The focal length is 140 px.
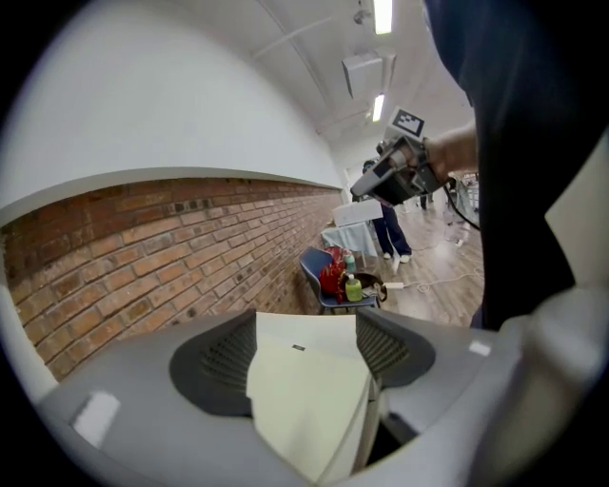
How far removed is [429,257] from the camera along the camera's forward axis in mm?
1608

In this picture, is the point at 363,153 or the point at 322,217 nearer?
the point at 322,217

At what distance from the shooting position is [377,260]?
2.080 m

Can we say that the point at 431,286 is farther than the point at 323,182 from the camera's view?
No

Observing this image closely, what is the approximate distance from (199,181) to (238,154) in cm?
24.5

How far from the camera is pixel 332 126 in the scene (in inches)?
120.47

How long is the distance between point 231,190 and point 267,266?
1.732 ft

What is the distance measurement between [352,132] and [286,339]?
530.4 cm

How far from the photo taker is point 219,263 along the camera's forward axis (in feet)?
2.020

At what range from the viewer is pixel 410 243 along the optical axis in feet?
7.054

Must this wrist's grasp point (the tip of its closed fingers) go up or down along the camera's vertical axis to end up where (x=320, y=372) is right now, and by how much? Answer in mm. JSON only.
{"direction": "down", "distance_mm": 275}

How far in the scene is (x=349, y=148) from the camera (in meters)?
4.057

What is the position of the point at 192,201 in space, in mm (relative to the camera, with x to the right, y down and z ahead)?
(-520, -183, 541)

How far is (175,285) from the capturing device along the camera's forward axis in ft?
1.369

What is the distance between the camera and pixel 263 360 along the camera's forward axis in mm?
356

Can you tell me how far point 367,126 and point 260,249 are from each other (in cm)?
503.2

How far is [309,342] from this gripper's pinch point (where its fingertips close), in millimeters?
373

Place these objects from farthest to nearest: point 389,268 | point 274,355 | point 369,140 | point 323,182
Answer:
point 369,140 > point 323,182 > point 389,268 > point 274,355

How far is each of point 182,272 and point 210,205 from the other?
1.138 feet

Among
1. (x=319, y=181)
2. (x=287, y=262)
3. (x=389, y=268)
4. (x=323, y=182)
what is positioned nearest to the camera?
(x=287, y=262)

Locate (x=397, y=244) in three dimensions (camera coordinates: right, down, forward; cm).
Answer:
(129.3, 5.4, 184.1)

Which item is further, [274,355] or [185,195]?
[185,195]

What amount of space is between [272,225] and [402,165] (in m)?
0.962

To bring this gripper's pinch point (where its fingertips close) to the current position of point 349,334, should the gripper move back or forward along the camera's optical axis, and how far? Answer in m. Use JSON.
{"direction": "forward", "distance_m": 0.256}

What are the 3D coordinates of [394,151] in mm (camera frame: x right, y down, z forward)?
(142, -145, 187)

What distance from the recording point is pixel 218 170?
1.821ft

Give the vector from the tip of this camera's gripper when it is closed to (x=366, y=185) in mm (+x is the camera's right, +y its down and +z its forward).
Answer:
(91, -145, 107)
